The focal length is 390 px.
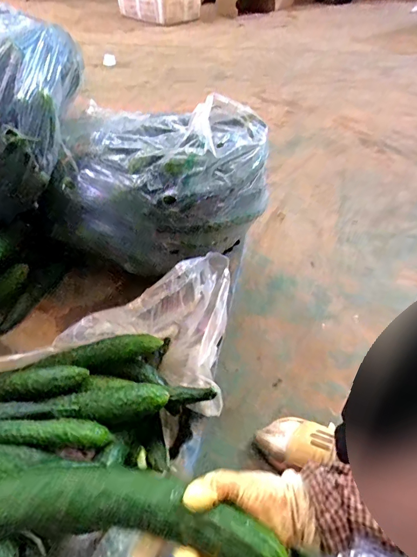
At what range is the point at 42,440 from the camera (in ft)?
1.604

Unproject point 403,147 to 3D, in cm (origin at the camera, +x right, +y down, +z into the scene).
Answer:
(73.8, -49.5, 146.3)

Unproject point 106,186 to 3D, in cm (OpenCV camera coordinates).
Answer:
(-17.4, -15.7, 66.0)

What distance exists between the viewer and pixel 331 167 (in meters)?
1.415

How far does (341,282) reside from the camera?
106.8cm

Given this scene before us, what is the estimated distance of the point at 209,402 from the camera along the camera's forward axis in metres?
0.585

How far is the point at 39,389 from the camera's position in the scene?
55.8 centimetres

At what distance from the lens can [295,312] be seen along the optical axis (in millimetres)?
920

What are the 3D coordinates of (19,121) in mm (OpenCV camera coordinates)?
(-292, -242, 597)

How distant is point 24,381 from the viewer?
561 mm

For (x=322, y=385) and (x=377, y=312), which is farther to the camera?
(x=377, y=312)

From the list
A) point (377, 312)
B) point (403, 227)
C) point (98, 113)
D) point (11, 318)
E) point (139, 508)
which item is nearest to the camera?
point (139, 508)

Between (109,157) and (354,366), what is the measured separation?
65.0cm

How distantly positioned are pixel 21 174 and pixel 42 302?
0.256m

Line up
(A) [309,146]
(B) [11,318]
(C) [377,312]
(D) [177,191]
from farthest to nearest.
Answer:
1. (A) [309,146]
2. (C) [377,312]
3. (B) [11,318]
4. (D) [177,191]

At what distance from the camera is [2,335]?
729 millimetres

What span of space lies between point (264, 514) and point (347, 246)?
90.0 centimetres

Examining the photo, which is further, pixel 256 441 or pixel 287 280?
pixel 287 280

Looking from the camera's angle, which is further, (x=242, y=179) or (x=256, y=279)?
(x=256, y=279)

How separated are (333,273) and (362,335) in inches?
9.23

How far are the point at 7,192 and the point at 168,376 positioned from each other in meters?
0.409

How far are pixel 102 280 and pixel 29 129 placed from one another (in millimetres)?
301

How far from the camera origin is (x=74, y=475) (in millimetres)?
333
